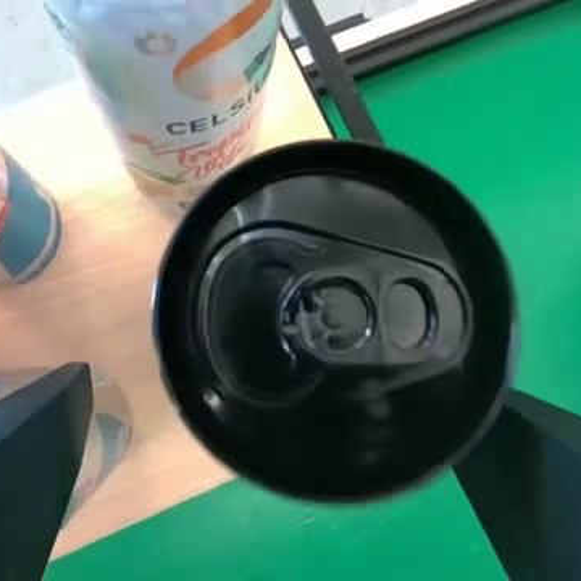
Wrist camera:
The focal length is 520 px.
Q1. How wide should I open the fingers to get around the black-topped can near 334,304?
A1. About 5.5 centimeters.

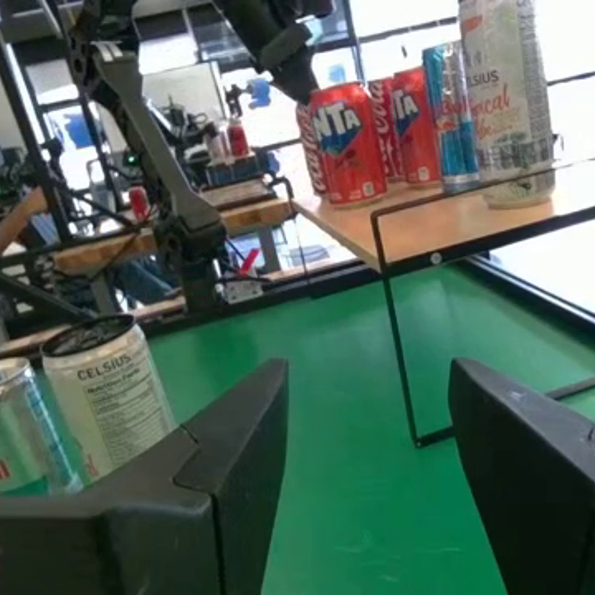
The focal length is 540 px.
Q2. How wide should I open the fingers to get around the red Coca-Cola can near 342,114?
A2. About 6.0 centimeters.

